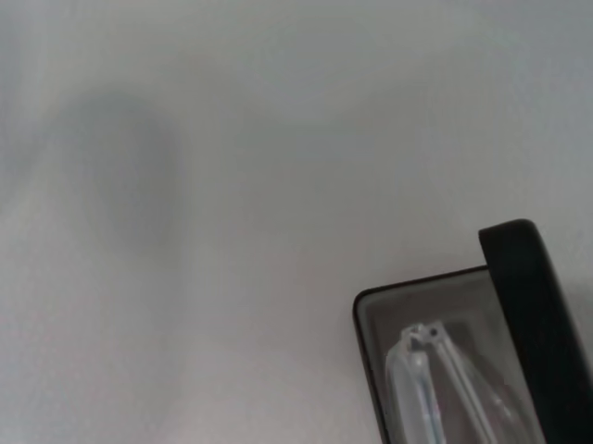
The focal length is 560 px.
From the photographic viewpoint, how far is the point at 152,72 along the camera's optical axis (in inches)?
11.77

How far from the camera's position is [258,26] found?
306mm

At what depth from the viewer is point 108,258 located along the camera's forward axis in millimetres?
266

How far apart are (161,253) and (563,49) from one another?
0.746ft

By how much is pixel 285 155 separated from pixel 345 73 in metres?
0.056

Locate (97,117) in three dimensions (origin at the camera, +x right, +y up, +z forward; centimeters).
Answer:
(-10.6, 5.5, 29.1)

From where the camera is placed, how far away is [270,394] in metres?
0.241

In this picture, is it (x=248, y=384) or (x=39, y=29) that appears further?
(x=39, y=29)

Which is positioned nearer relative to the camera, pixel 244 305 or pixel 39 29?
pixel 244 305

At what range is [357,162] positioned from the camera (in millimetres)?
275

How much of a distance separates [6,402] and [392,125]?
8.59 inches

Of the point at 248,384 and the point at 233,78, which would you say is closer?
the point at 248,384

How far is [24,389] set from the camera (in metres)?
0.248

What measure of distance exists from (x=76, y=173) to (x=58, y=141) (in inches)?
0.83

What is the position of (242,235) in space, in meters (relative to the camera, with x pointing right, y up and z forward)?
(-0.029, -0.005, 0.266)

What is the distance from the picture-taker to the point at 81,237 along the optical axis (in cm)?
27.0

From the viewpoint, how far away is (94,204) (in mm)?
275

